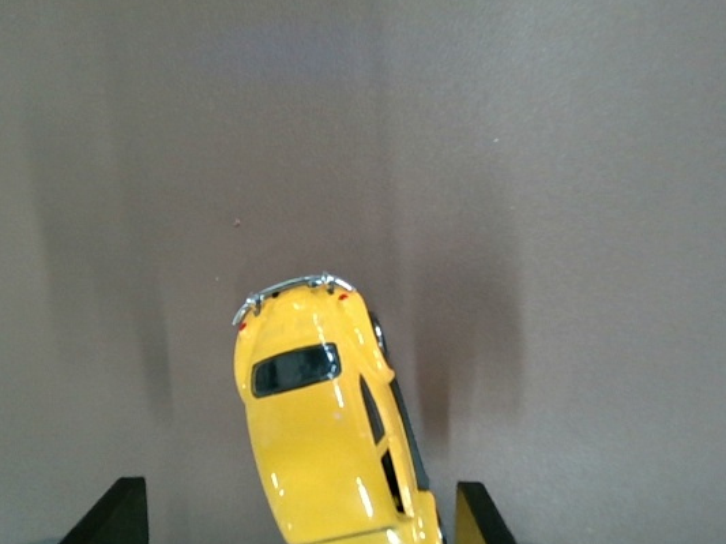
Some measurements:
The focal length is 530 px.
Does the yellow beetle car located at (342,475) appear on the left or right relative to the tool tip?
(a) left
(b) right
-> b
Depth reading at the yellow beetle car located at (342,475)?
(a) 10 cm
(b) 15 cm
-> b
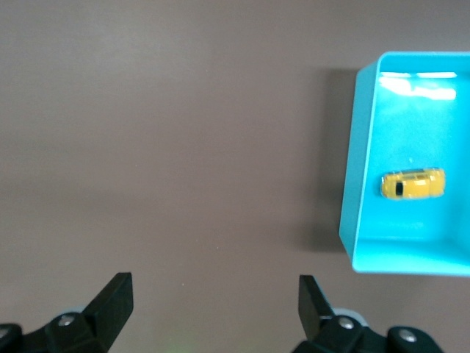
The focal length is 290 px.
Does the yellow beetle car located at (423,183) appear on the left or right relative to the tool tip?
(a) left
(b) right
-> b
Depth reading at the yellow beetle car located at (423,183)?
(a) 27 cm
(b) 83 cm
(c) 47 cm
-> c
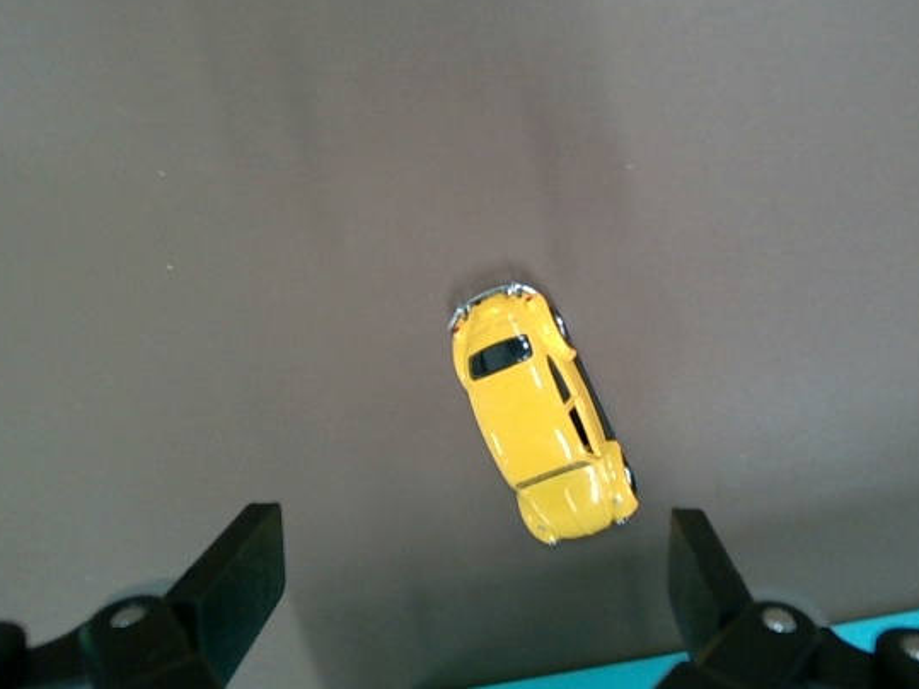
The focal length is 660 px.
Does the yellow beetle car located at (546,428) appear on the left or right relative to the tool tip?
(a) right
(b) left
-> a
Depth reading at the yellow beetle car located at (546,428)?
(a) 13 cm
(b) 49 cm
(c) 25 cm
-> c
